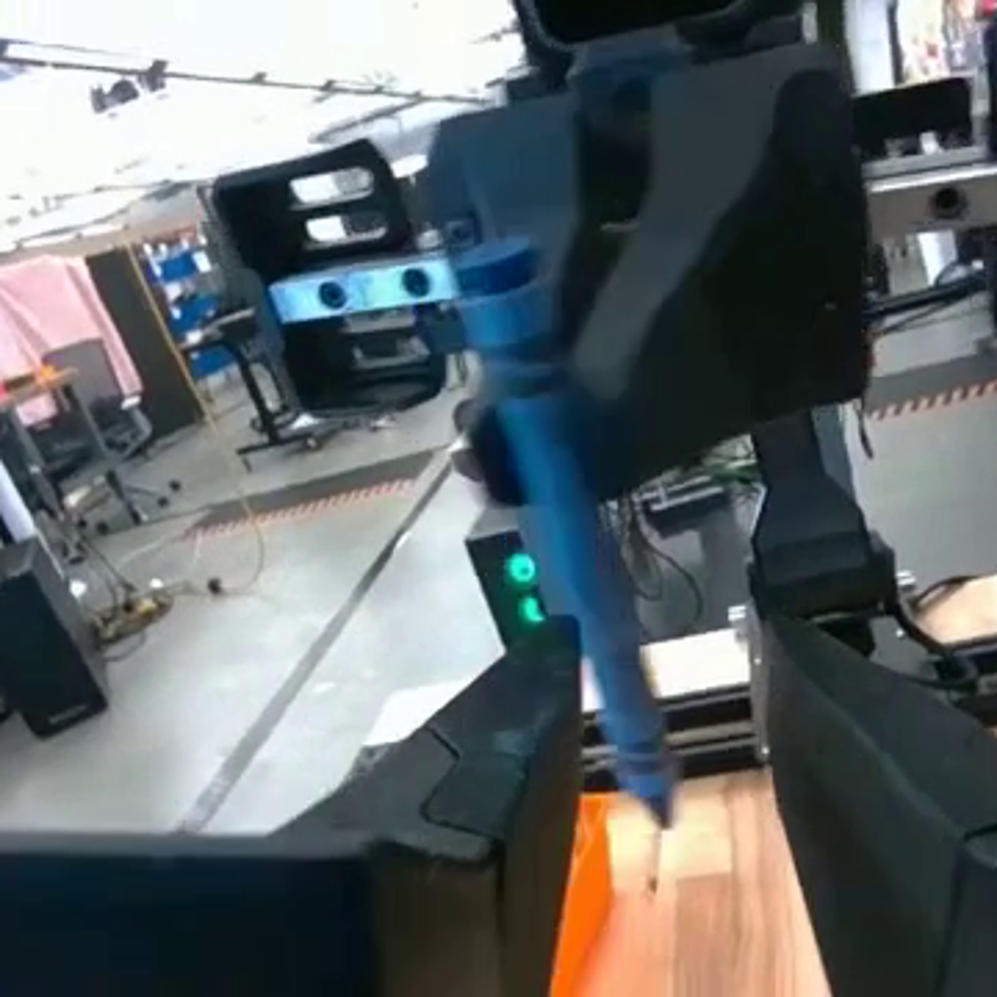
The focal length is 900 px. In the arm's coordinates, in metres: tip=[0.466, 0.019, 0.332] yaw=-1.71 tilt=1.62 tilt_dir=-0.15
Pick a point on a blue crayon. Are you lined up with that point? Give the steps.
Blue crayon: at (555, 513)
Going straight down, the gripper lands at: (684, 662)
Offset right in the image ≈ -0.009 m
Offset up in the image ≈ -0.001 m
Image right, in the arm's axes = (cos(yaw), sin(yaw)) = (cos(-1.71), sin(-1.71)) = (-0.139, -0.990)
Image up, in the arm's axes = (-sin(yaw), cos(yaw)) = (0.990, -0.139)
Move = offset right * image right + offset up * image up = -0.009 * (-0.139, -0.990) + (-0.001) * (0.990, -0.139) = (0.000, 0.009) m
Target = tip + move = (0.466, 0.019) + (0.000, 0.009) = (0.466, 0.028) m
Distance to move = sqrt(0.000^2 + 0.009^2) = 0.009 m
Lined up (within 0.02 m)? 0.009 < 0.02, so yes
